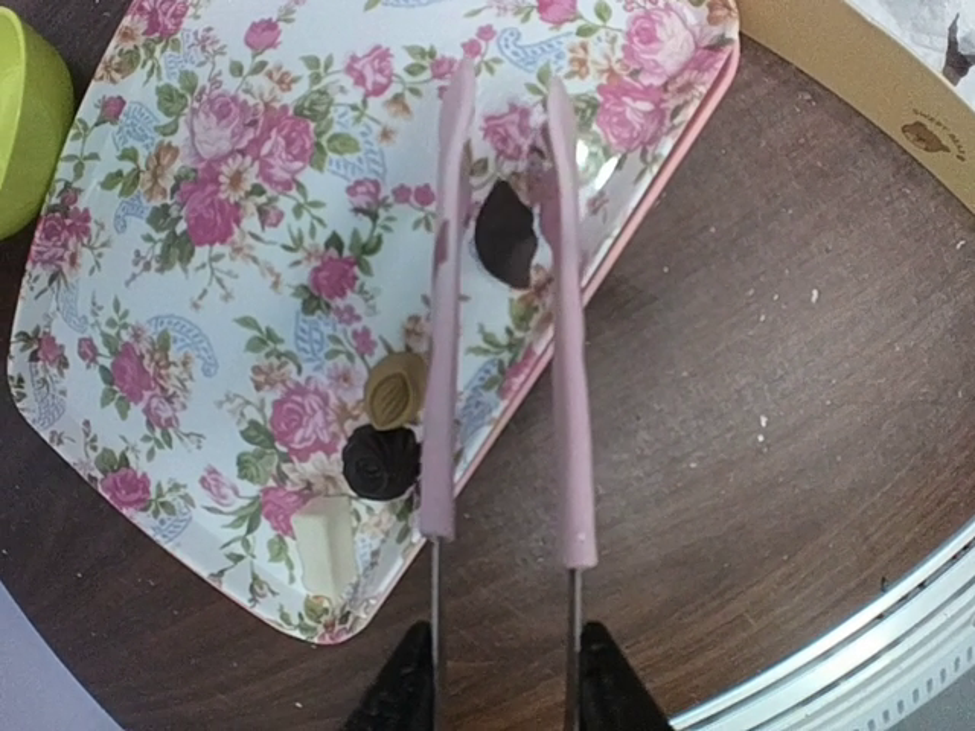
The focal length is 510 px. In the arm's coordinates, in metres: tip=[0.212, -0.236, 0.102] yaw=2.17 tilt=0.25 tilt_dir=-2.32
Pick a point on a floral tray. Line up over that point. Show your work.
Floral tray: at (232, 252)
Where the gripper would land: (520, 478)
Gap right in the picture: about -0.104 m
Gap up in the picture: about 0.085 m
Picture right, in the arm's axes = (cos(yaw), sin(yaw)) = (cos(2.17), sin(2.17)) = (-0.564, 0.826)
Picture up, in the arm's axes = (-sin(yaw), cos(yaw)) = (-0.826, -0.564)
Move = gap right * picture right + gap up * picture up = -0.104 * (-0.564, 0.826) + 0.085 * (-0.826, -0.564) = (-0.012, -0.134) m
Target = tip + move = (0.212, -0.236) + (-0.012, -0.134) = (0.200, -0.370) m
Distance to move = sqrt((-0.012)^2 + (-0.134)^2) = 0.135 m
Lined up to begin with (within 0.02 m)? 0.135 >= 0.02, so no
